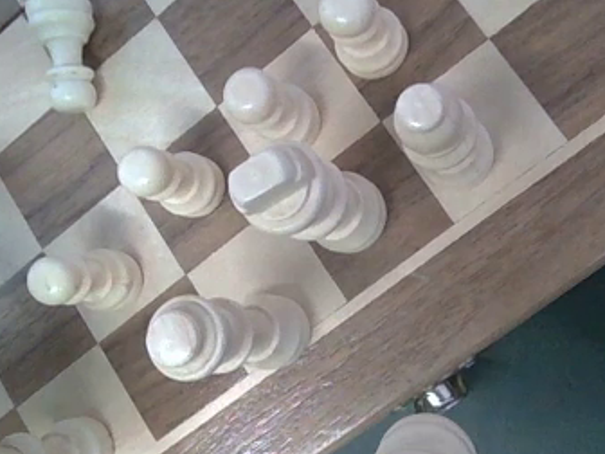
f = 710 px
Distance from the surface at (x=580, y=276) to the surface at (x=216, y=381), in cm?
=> approximately 8.9 cm
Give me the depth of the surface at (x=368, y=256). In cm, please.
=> approximately 16.3 cm
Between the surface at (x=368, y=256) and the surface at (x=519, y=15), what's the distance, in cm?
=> approximately 6.4 cm
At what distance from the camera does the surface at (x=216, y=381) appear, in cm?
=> approximately 17.4 cm
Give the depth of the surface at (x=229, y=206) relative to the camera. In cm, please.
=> approximately 17.7 cm
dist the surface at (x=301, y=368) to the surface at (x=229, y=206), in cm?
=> approximately 4.3 cm
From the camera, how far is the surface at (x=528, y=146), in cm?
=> approximately 15.3 cm
